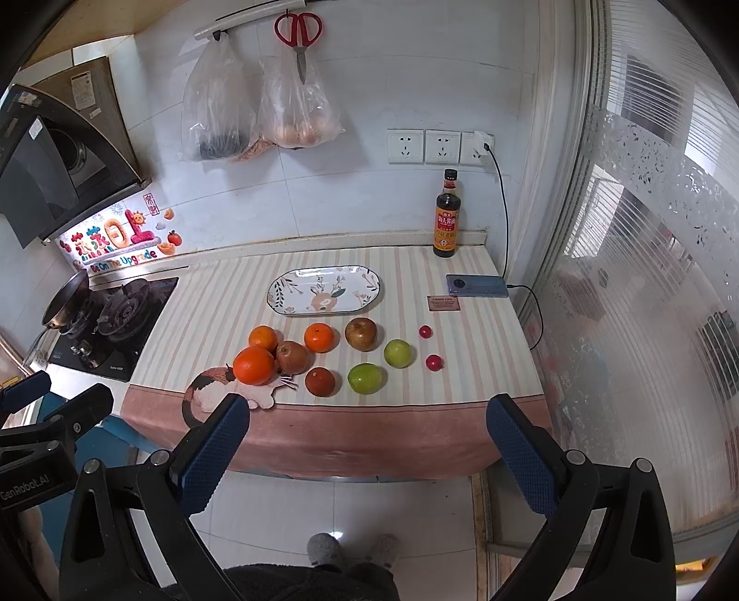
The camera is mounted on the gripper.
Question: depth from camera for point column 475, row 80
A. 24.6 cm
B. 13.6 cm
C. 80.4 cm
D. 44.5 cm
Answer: D.

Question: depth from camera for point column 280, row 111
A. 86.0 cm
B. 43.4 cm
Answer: B.

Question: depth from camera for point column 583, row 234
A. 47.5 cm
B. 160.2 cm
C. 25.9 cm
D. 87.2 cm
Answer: A.

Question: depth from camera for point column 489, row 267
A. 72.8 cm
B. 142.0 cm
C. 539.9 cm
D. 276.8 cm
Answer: A.

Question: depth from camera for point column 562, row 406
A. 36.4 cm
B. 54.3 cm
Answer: B.

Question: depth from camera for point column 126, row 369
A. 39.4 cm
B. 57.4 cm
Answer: B.

